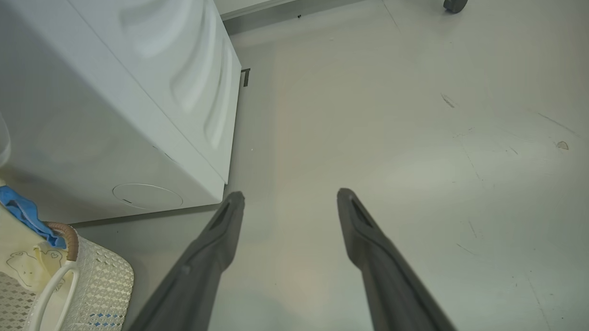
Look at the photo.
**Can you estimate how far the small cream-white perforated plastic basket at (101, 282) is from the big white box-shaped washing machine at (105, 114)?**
263 millimeters

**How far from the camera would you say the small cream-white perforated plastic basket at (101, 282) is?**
326 millimeters

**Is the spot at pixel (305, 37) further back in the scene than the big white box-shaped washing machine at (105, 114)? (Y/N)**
Y

